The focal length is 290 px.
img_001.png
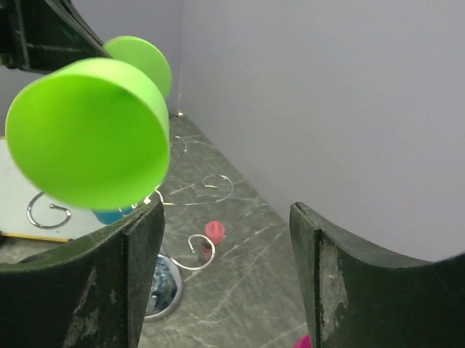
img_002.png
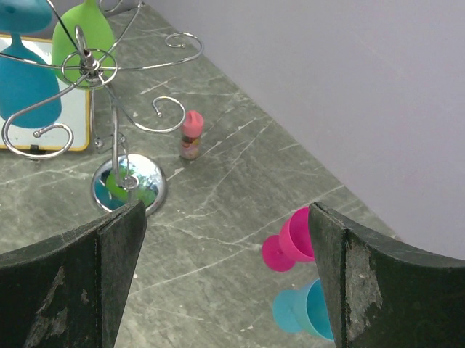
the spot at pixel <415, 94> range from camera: 45.9 centimeters
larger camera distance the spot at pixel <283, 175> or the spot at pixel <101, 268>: the spot at pixel <283, 175>
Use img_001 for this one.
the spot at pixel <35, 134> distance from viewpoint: 14.9 centimeters
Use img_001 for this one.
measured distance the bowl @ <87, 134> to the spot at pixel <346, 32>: 46.9 centimeters
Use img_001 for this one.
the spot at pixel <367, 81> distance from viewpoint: 48.2 centimeters
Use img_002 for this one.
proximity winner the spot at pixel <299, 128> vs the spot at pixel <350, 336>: the spot at pixel <350, 336>
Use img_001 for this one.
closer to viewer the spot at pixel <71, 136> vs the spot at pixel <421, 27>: the spot at pixel <71, 136>
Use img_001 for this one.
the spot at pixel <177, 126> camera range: 97.0 centimeters
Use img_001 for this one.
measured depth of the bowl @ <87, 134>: 16.3 centimeters
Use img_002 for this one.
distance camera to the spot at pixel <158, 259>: 53.4 centimeters
